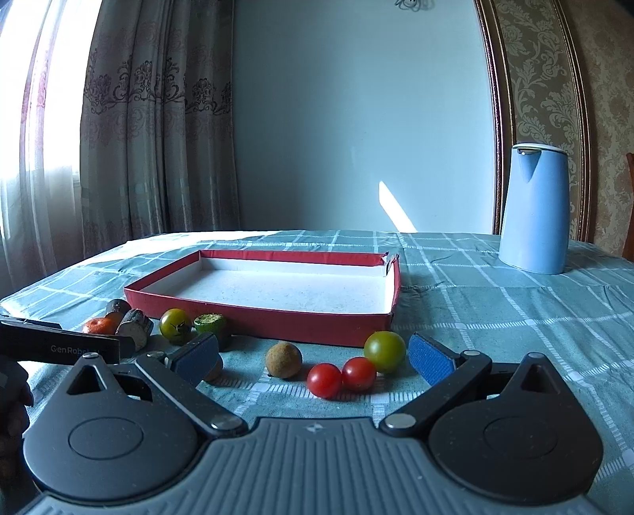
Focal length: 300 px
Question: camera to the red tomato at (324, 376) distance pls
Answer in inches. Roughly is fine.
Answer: About 8 in

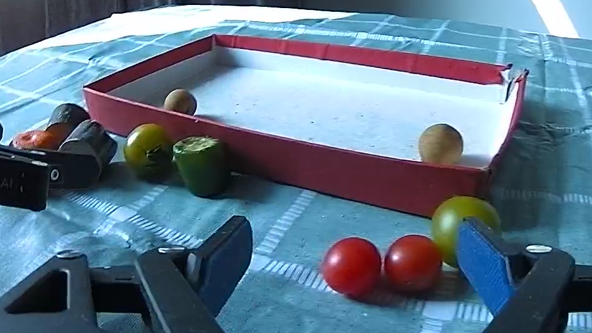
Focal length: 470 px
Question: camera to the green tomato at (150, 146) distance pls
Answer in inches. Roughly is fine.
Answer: About 11 in

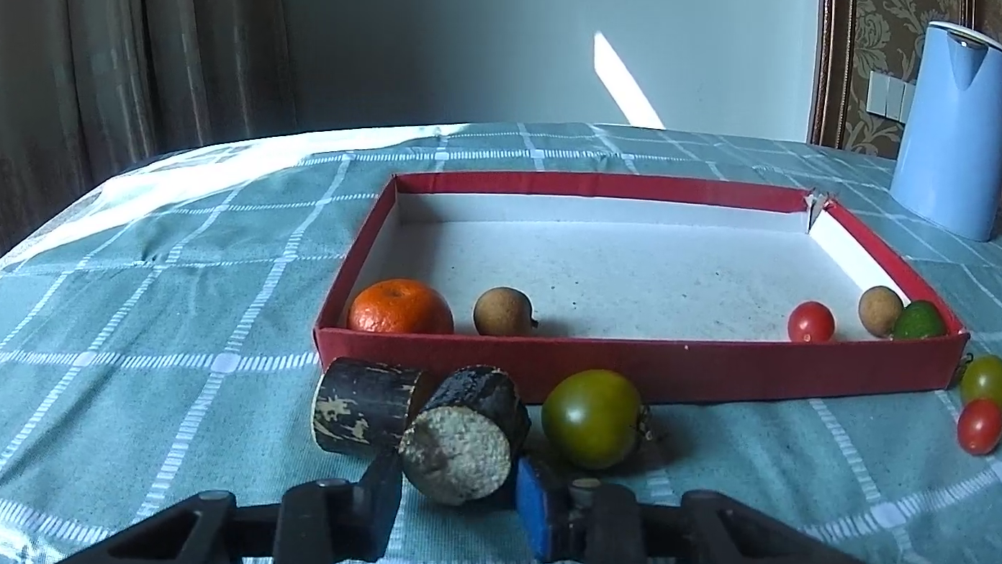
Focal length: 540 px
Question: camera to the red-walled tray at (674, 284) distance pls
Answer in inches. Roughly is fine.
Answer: About 11 in

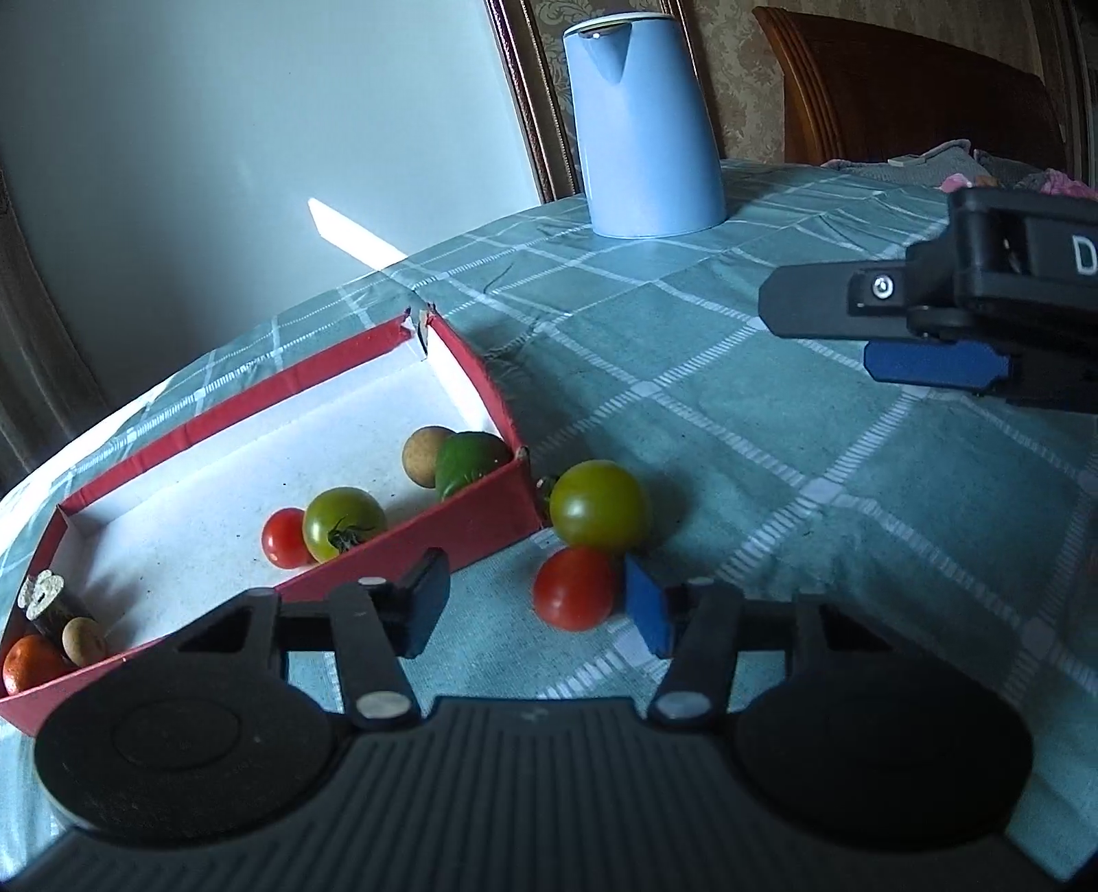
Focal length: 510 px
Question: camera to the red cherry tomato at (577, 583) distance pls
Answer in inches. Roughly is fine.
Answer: About 6 in

